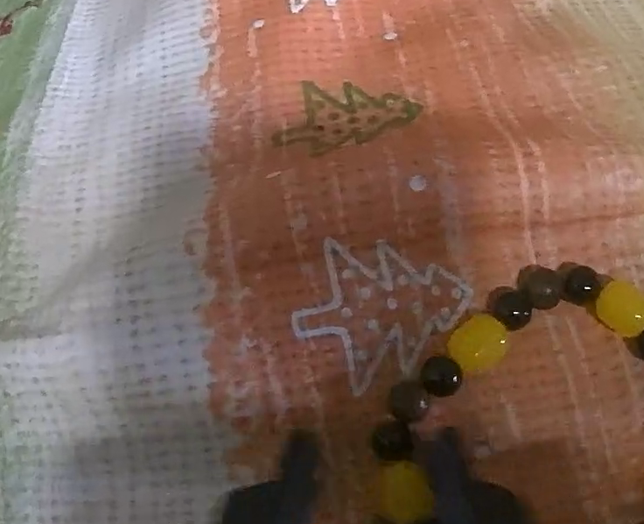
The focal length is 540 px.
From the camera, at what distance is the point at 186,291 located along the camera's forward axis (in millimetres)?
122

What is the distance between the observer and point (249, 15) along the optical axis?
0.568ft

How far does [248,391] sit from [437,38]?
12.0 cm

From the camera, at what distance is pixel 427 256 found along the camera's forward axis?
12.4 centimetres

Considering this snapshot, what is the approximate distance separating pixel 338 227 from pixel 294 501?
6.2 centimetres

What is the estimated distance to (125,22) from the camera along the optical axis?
0.601 ft

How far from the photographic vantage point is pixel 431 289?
0.122 m

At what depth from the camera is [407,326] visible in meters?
0.120

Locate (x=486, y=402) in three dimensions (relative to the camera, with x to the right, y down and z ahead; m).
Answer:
(0.036, 0.031, 0.112)

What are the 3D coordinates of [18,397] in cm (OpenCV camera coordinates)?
(-7.9, 3.2, 11.9)

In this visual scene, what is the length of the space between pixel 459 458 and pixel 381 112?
9.7cm

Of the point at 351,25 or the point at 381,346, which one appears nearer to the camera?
the point at 381,346

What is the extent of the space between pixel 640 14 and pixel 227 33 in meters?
0.143

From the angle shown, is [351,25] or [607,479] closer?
[607,479]

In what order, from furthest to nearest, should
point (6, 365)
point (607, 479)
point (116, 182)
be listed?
point (116, 182) > point (6, 365) > point (607, 479)

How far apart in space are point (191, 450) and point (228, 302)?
1.37 inches

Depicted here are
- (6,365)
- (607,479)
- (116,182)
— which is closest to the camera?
(607,479)

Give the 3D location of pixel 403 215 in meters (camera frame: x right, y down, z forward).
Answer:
(0.019, -0.011, 0.125)

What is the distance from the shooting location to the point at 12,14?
207 millimetres

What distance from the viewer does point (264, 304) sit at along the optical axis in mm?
121

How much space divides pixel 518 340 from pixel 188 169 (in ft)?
0.328

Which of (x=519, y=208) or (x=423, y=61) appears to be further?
(x=423, y=61)

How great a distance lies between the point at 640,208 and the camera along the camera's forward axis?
4.75 inches
